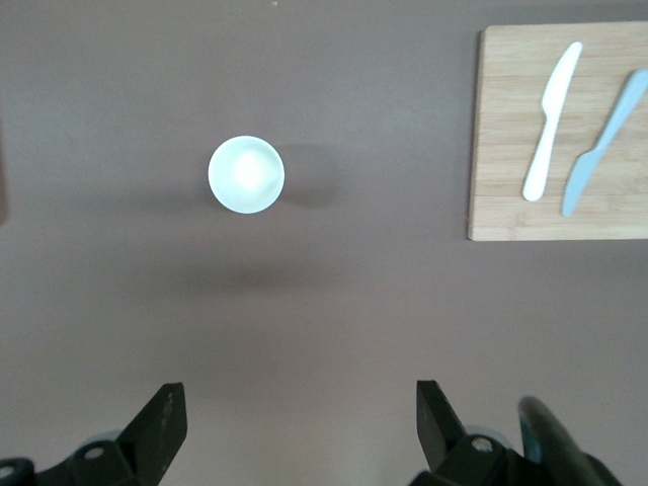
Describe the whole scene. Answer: A grey surface is seen from above, with a wooden board in the upper right holding a white knife and a light blue knife. A round white object sits by itself to the left of the board. Black gripper parts show along the bottom edge.
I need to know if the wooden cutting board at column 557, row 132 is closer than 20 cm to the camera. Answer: no
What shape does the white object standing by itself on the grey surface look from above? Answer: Round, like a circle
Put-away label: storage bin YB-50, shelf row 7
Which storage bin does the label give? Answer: YB-50
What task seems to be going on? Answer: A gripper seems to be about to pick up or arrange kitchen items on a table.
